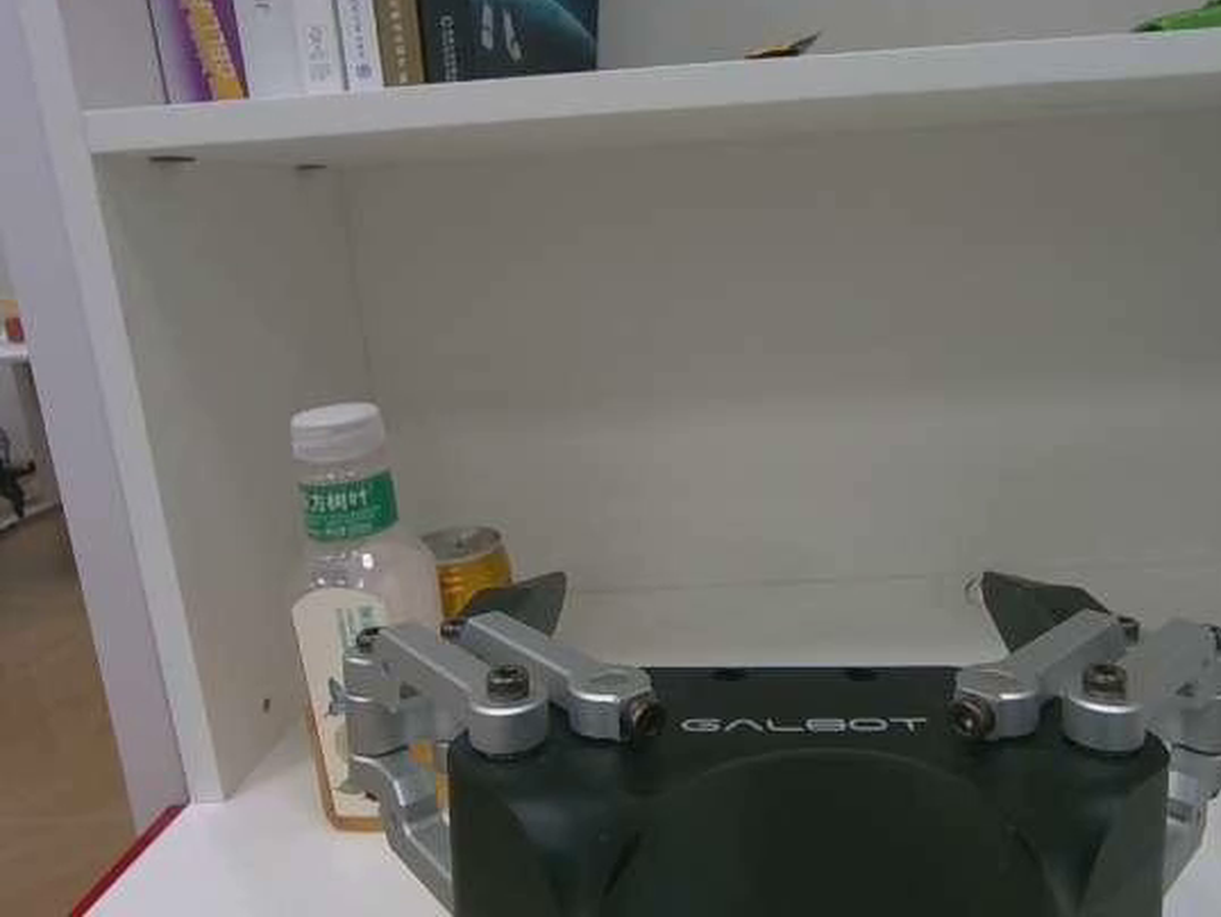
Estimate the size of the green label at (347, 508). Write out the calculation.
True span ≈ 3.9 cm
Edges: (306, 514), (395, 502)
Span in pixels = √((395 - 306)² + (514 - 502)²) = 90 px
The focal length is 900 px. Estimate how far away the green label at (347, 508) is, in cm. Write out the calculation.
Depth = focal length · true span / span in pixels = 900 · 3.9 / 90 = 39.0 cm
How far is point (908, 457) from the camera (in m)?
0.657
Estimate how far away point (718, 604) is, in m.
0.651
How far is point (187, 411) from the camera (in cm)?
45.0
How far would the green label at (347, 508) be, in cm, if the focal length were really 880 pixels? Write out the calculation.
Depth = focal length · true span / span in pixels = 880 · 3.9 / 90 = 38.1 cm
